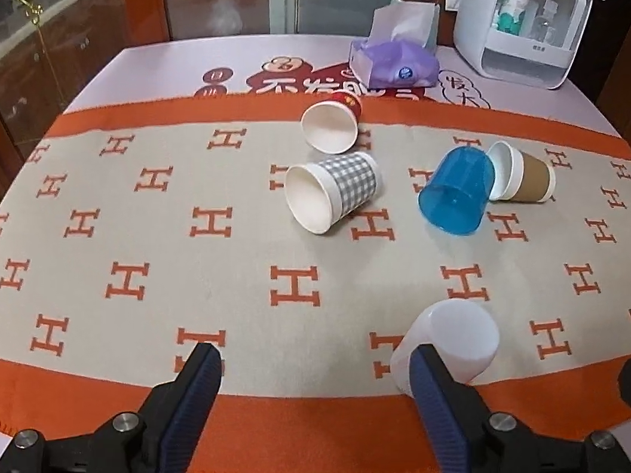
Which way should I push the red paper cup at <331, 123> to get it farther from the blue translucent cup at <453, 199>: right or left, from the camera's view?
1: right 2: left
Answer:
2: left
Which edge of the photo, left or right, is the blue translucent cup at <453, 199> nearer to?
1: left 2: right
Answer:
2: right
